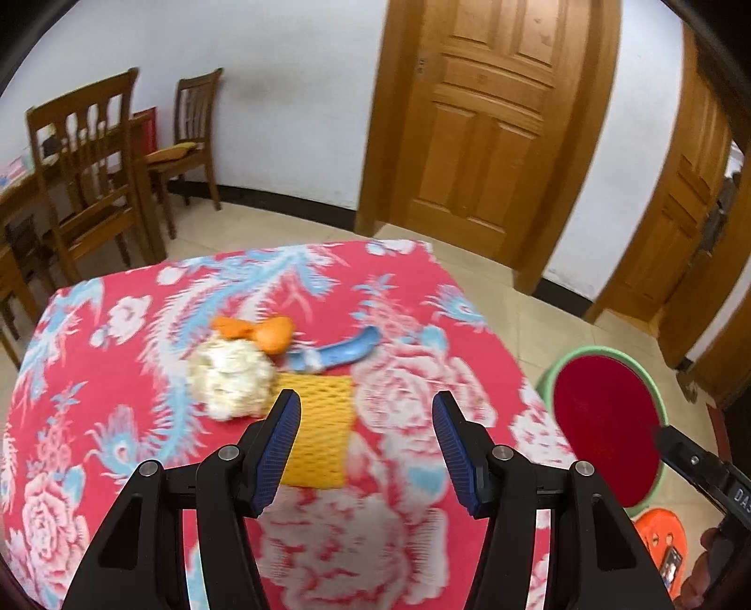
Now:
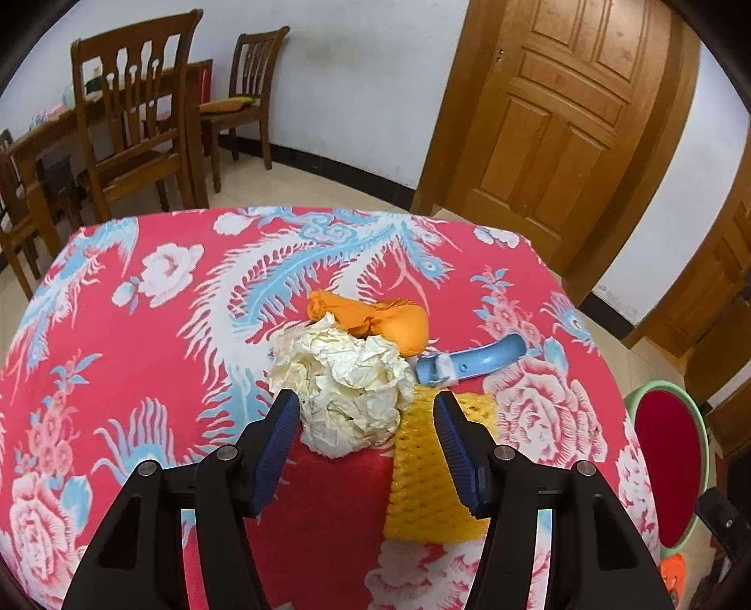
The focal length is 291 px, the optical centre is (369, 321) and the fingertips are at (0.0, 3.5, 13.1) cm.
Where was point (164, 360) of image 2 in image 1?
[128, 378]
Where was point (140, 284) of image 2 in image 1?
[109, 329]
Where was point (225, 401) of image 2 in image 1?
[168, 399]
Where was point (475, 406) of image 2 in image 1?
[334, 384]
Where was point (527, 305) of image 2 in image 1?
[408, 301]
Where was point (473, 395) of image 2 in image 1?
[336, 377]
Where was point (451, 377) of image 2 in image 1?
[316, 365]
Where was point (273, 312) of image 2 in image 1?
[197, 336]
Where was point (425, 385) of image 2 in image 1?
[293, 372]
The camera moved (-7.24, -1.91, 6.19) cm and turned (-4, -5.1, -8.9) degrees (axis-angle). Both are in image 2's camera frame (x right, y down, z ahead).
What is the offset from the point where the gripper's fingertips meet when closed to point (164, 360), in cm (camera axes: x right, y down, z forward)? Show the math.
In image 1: (128, 378)
Lens distortion: significant, but it mostly cancels in the depth
With the camera's turn undone = (128, 378) rotated by (4, 5.1, 8.9) degrees = (166, 321)
Disparity in y = 321 − 360 = -39 px
Pixels from centre = 321 − 321 = 0 px
Depth = (focal length × move down − pixels from centre × move ahead) ÷ disparity = (291 × (-1.91) − 0 × 6.19) ÷ (-39) = (-555.81 − 0) ÷ (-39) = -555.81 ÷ (-39) = 14.3 cm
Right of the camera ≈ -12.5 cm
Down from the camera ≈ 2.4 cm
Offset = (right, down, depth) − fingertips = (-12.5, 2.4, 14.3) − (0.0, 3.5, 13.1) = (-12.5, -1.1, 1.2) cm
Between the fingers? no
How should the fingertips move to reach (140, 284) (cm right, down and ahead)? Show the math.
In image 1: (109, 329)
Lens distortion: too large to triangulate
Depth by eye ≈ 17.6 cm
Right of the camera ≈ -18.1 cm
Down from the camera ≈ -2.9 cm
Offset = (right, down, depth) − fingertips = (-18.1, -2.9, 17.6) − (0.0, 3.5, 13.1) = (-18.1, -6.4, 4.5) cm
Between the fingers? no
